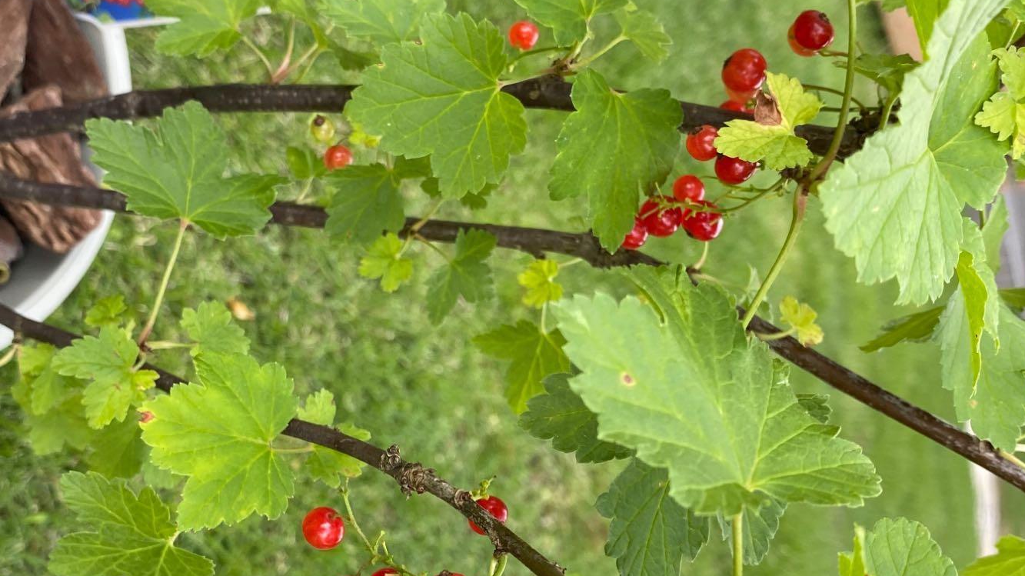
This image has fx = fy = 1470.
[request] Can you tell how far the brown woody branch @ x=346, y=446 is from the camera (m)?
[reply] I'd estimate 0.332 meters.
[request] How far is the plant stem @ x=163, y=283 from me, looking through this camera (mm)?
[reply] About 345 millimeters.
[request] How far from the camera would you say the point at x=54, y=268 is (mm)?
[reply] Depth: 434 millimeters.
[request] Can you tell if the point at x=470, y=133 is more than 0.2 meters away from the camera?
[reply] Yes
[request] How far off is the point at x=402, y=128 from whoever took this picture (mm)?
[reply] Approximately 330 millimeters.
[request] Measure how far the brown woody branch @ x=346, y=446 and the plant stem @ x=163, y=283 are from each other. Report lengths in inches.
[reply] ~2.3 inches
